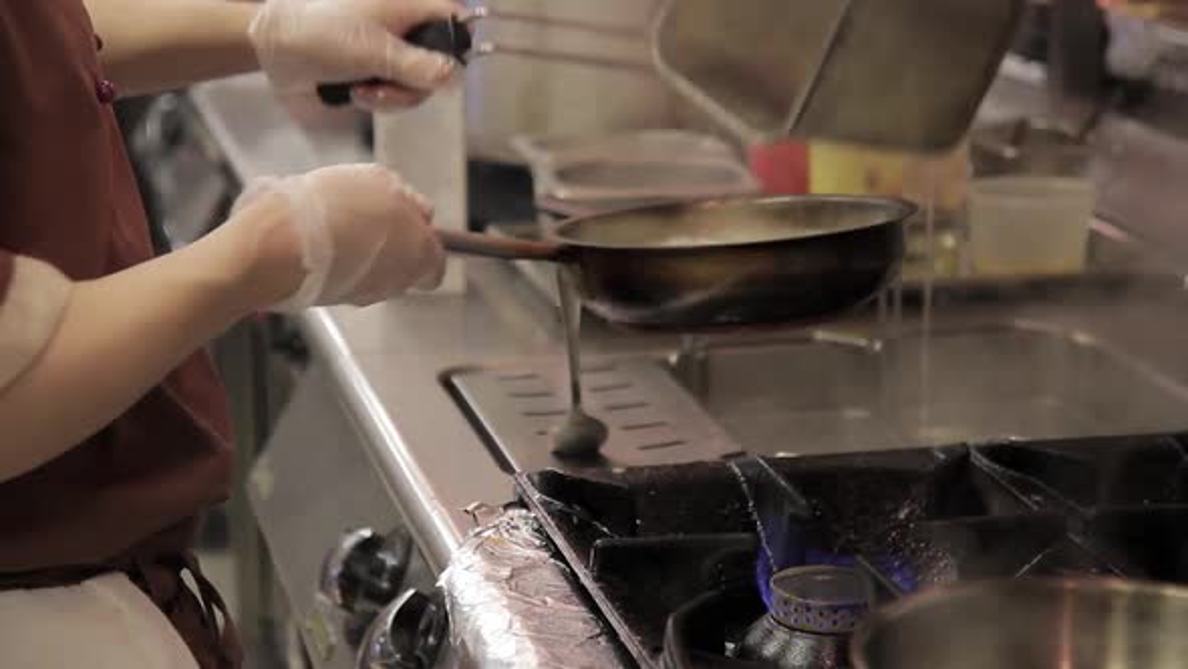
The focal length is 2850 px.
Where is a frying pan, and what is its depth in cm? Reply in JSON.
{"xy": [719, 260], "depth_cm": 205.7}
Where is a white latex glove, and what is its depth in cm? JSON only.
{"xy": [355, 234], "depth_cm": 190.4}
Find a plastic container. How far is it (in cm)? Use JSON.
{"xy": [1029, 224], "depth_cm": 255.9}
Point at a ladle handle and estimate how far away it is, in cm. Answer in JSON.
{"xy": [419, 37], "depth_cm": 222.4}
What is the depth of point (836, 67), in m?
2.376
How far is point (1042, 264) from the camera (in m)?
2.574
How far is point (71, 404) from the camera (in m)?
1.808
